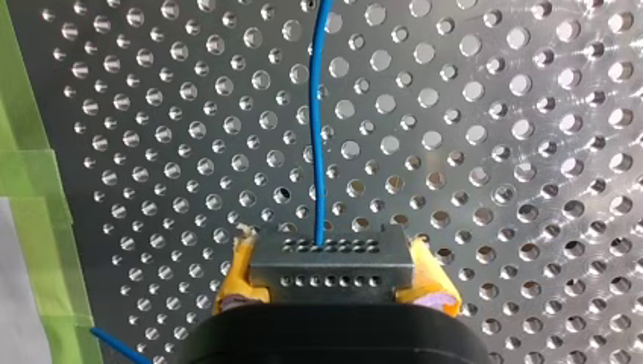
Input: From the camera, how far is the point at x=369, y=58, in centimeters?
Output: approximately 21.5 centimeters
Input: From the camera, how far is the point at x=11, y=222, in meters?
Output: approximately 0.286 meters
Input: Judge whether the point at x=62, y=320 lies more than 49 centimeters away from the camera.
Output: nope
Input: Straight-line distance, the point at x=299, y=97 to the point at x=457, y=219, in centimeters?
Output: approximately 9.9 centimeters
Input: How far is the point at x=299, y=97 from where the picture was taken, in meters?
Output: approximately 0.227 meters
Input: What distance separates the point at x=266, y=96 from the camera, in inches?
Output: approximately 9.1 inches
